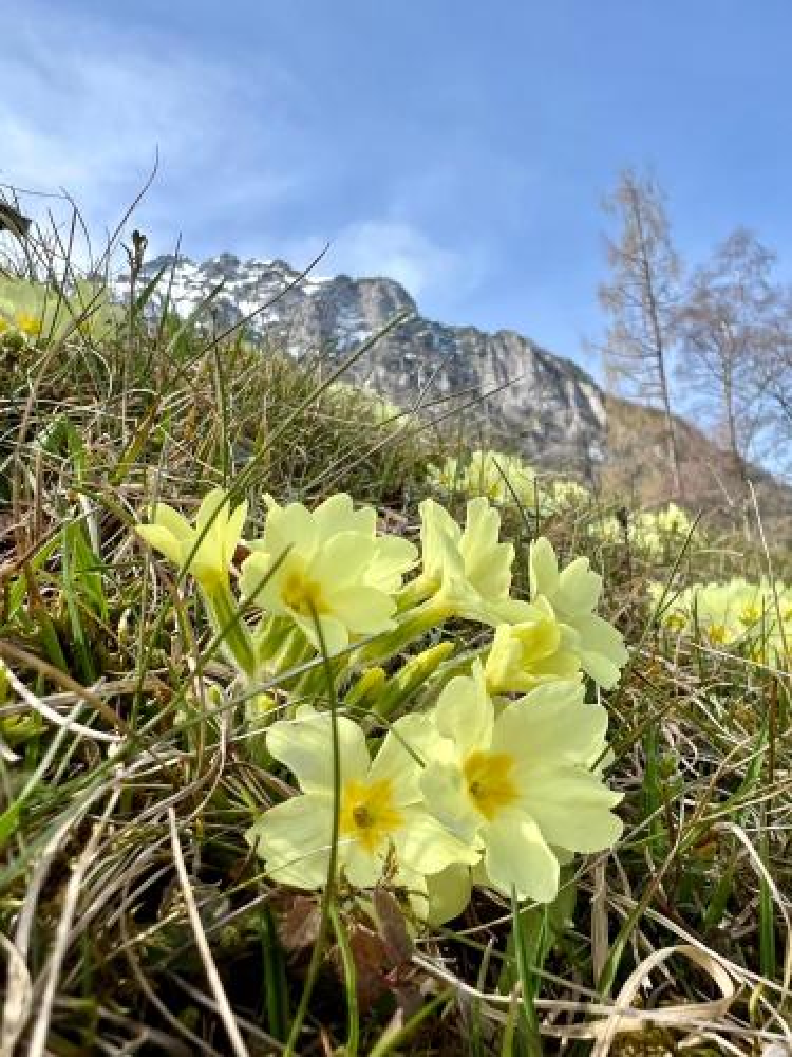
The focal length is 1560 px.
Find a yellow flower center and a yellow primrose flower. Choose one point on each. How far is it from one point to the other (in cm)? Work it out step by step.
Yellow flower center: at (491, 781), depth ≈ 21.0 cm
Yellow primrose flower: at (520, 781), depth ≈ 21.1 cm
Offset in the image plane ≈ 0.4 cm
Depth offset = 21.1 − 21.0 = 0.1 cm
Straight-line distance = √(offset in the image plane² + depth offset²) = √(0.4² + 0.1²) = 0.4 cm
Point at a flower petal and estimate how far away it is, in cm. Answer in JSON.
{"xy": [552, 726], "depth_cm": 21.2}
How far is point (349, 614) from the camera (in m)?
0.21
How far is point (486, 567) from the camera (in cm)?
23.3
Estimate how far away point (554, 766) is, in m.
0.21
